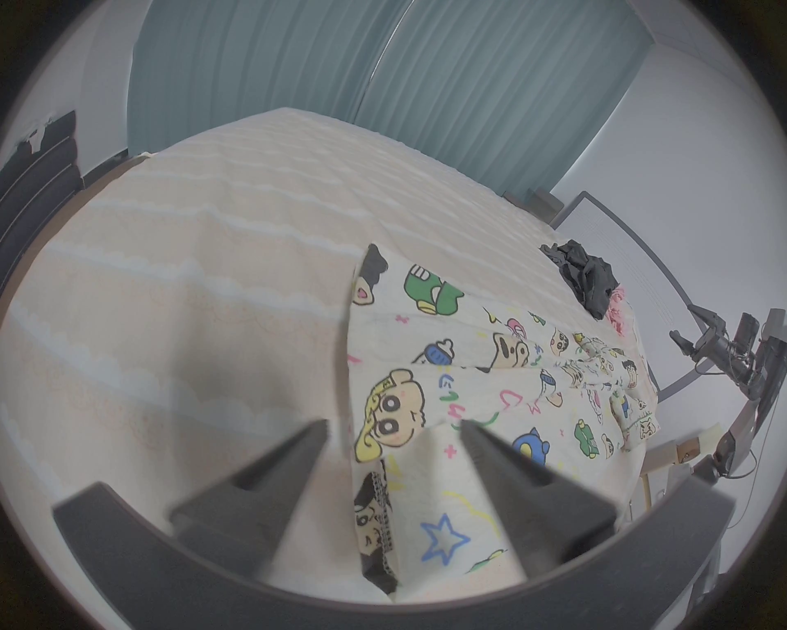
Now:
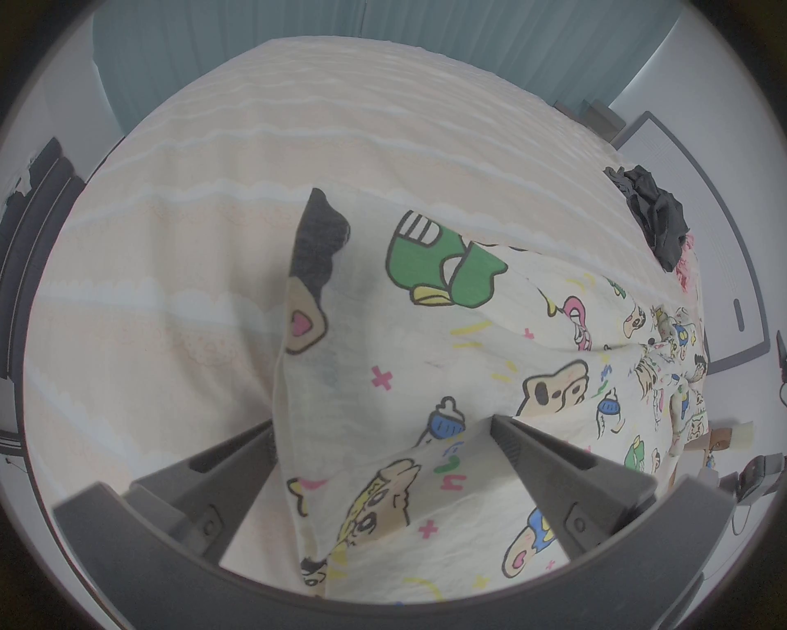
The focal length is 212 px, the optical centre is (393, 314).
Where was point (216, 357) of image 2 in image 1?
[292, 326]
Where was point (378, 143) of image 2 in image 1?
[384, 226]
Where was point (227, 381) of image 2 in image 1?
[300, 341]
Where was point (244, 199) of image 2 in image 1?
[304, 241]
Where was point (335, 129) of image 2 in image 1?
[357, 211]
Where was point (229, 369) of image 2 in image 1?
[302, 334]
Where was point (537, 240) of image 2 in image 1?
[483, 294]
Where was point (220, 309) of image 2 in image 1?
[295, 300]
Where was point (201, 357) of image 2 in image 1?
[280, 325]
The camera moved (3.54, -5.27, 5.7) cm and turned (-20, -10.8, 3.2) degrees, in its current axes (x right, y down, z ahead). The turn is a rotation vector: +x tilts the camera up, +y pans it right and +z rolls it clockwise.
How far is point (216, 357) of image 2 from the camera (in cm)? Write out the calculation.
Match in image 1: (292, 326)
Lens distortion: too large to triangulate
Depth: about 7.3 cm
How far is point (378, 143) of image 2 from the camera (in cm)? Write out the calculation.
Match in image 1: (384, 226)
Lens distortion: too large to triangulate
Depth: about 14.0 cm
